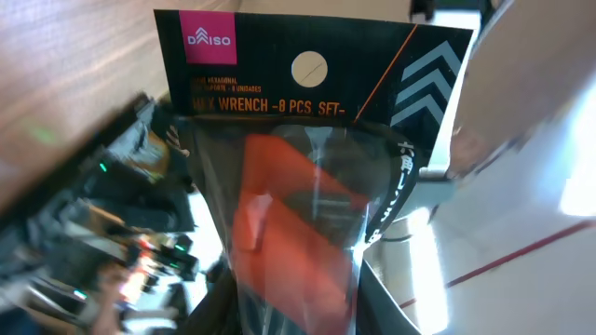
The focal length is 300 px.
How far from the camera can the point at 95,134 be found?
397mm

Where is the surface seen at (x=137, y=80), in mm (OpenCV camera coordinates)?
(-229, -125, 426)

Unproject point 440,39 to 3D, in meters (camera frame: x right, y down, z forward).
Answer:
(0.039, -0.036, 0.083)

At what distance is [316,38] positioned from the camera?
83 mm

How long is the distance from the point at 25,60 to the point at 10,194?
0.510 ft

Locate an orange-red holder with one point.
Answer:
[293, 233]

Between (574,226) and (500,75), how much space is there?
109.1 cm

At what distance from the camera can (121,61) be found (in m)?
0.357

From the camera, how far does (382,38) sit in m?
0.083

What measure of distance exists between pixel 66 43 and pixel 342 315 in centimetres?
30.8

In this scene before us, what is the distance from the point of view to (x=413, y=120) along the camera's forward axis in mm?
92

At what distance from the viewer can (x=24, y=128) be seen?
26.3cm

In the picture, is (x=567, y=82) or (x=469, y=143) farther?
(x=469, y=143)

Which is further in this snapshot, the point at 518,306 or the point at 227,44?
the point at 518,306

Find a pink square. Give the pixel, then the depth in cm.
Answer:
[211,39], 8.1 cm

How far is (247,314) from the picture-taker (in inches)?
2.91

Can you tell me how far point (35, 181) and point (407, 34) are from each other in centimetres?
40.6

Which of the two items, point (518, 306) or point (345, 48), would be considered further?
point (518, 306)

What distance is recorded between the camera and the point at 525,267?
2.080 metres
